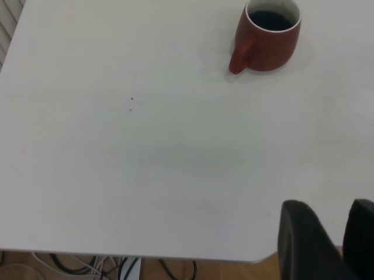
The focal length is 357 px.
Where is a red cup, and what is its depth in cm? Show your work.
Location: (268, 37)
Opposite edges: (236, 31), (297, 44)
Apparent size = √((297 - 236)² + (44 - 31)²) = 62 px
Actual size ≈ 9.1 cm
Distance = focal length × actual size / apparent size = 357 × 9.1 / 62 = 52.4 cm
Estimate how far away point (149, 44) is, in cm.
58.4
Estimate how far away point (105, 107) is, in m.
0.533
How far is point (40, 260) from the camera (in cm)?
126.7
